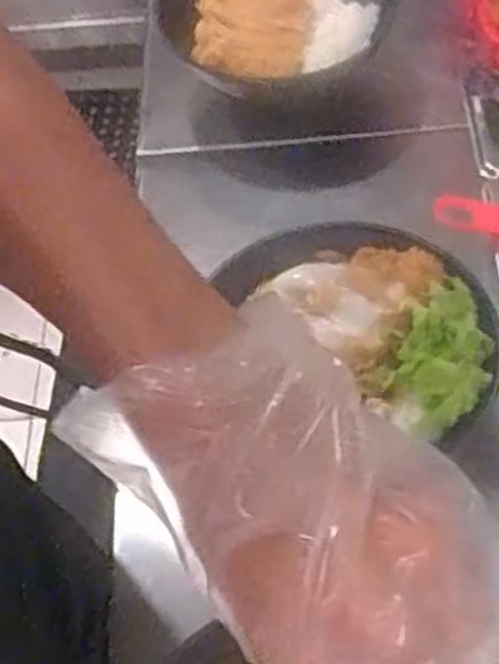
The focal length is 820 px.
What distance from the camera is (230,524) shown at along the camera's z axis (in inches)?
9.41

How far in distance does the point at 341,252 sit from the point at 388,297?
4.8 cm

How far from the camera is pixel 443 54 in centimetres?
70.8

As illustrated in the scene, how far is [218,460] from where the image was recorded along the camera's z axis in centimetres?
23.9

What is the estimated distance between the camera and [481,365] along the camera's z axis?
0.45 meters

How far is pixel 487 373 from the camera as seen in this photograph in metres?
0.45

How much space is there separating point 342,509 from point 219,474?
37 mm

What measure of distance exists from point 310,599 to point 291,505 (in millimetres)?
27

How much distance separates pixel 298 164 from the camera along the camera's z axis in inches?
26.33

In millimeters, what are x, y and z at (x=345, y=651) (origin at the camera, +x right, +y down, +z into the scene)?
(28, 93, 230)

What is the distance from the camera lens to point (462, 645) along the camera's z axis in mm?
219

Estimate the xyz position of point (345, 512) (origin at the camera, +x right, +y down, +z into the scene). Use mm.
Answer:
(27, 52, 228)

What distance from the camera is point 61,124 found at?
311 mm

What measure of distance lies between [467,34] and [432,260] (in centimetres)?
28.6

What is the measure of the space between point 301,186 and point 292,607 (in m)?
0.46

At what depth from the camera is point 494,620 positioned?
221 millimetres

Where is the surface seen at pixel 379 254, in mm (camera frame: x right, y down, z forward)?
(82, -47, 509)
